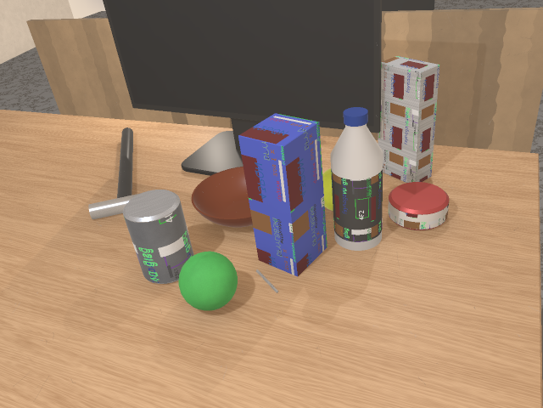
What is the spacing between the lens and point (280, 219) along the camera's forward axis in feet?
1.981

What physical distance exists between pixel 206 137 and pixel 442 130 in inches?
23.42

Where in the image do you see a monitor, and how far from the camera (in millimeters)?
(249, 63), 827 millimeters

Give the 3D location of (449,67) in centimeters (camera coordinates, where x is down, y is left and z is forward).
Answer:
(-31.7, -41.4, 113.1)

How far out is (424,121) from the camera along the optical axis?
0.740 meters

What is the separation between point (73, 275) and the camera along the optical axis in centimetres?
69.7

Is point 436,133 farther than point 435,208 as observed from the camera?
Yes

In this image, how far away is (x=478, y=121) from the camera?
1169mm

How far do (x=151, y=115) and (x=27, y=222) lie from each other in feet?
2.680

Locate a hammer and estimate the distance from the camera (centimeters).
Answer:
(123, 181), 86.8 centimeters

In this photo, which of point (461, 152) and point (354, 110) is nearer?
point (354, 110)

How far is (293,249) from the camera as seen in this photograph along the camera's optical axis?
0.616m

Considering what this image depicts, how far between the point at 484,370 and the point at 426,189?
0.294 meters

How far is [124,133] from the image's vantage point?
3.469 feet

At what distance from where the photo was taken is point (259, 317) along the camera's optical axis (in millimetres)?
588

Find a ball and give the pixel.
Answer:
(208,280)

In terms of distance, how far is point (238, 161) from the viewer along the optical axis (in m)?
0.915

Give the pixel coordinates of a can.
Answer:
(418,206)

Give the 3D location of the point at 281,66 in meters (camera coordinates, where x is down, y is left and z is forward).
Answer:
(-0.226, -0.016, 0.803)

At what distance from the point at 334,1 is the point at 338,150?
0.806ft
